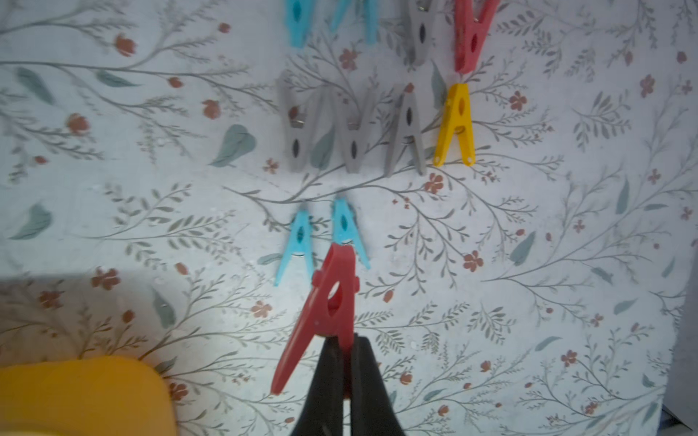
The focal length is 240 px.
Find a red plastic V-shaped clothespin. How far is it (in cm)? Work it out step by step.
Pixel: (325, 318)
Edge pixels: (300, 315), (353, 336)
Size in the image = sqrt((353 - 300)^2 + (336 - 315)^2) = 57 px
True size ≈ 2.2 cm
Depth = focal length * true size / size in the image = 240 * 2.2 / 57 = 9.3 cm
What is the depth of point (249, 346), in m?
0.192
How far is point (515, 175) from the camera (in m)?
0.207
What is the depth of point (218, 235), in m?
0.175
